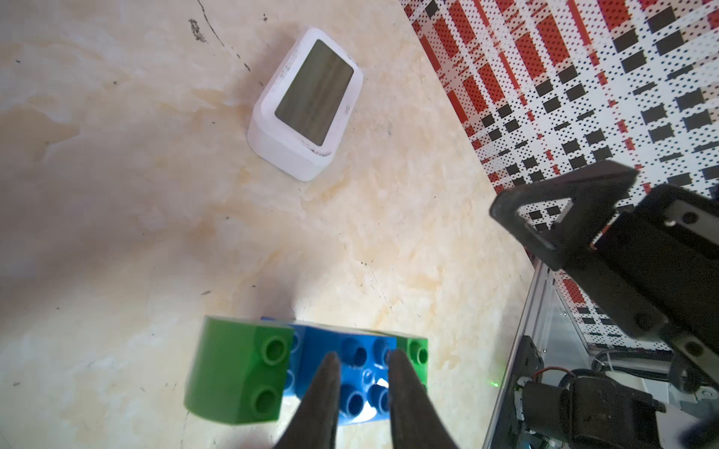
**Range to the green brick located at (233, 369)?**
approximately 94 millimetres

**Report the depth value at the spot at (75, 255).**
approximately 158 millimetres

**How far are the spot at (337, 305) and the spot at (62, 24) from each other?**
approximately 291 millimetres

**depth from camera for the spot at (62, 24)**
approximately 179 millimetres

**Depth of the spot at (337, 305) from the viewer?**
approximately 255 millimetres

